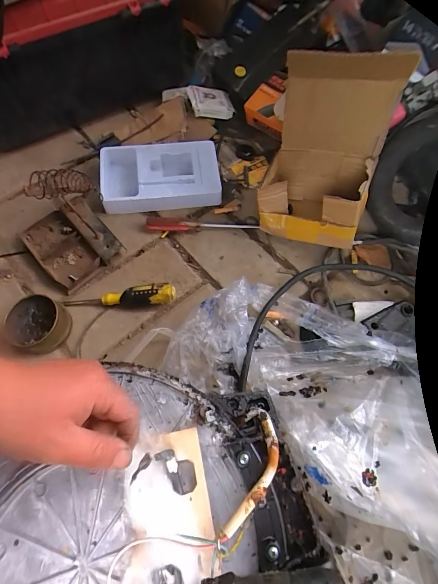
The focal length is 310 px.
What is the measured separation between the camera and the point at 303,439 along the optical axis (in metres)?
0.31

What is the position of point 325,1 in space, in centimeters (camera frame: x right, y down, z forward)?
(17.9, -49.0, 52.0)

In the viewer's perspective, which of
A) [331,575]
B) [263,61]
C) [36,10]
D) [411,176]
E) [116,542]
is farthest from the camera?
[263,61]

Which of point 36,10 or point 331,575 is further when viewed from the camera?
point 36,10

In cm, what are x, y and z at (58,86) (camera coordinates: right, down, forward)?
(-23.1, -29.7, 44.6)

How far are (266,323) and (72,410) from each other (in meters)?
0.25

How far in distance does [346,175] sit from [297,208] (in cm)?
8.4

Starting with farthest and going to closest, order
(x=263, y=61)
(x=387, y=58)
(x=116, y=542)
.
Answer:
1. (x=263, y=61)
2. (x=387, y=58)
3. (x=116, y=542)

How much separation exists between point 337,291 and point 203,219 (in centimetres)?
22.2

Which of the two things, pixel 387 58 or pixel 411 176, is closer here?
pixel 387 58

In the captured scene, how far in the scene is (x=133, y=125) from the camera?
0.53 m

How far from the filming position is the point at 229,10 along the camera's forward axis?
1.900 ft

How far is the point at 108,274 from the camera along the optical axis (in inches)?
17.02

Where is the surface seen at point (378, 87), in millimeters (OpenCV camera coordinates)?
(180, -231, 349)

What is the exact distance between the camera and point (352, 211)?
374 mm

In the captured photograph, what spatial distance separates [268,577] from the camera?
0.23 m

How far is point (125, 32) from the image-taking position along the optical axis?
447 millimetres

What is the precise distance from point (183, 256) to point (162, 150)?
0.18m

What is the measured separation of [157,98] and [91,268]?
0.34 m

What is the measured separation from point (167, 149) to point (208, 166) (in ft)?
0.23

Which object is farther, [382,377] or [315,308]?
[315,308]

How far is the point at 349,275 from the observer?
433 millimetres

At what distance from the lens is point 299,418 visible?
1.063ft
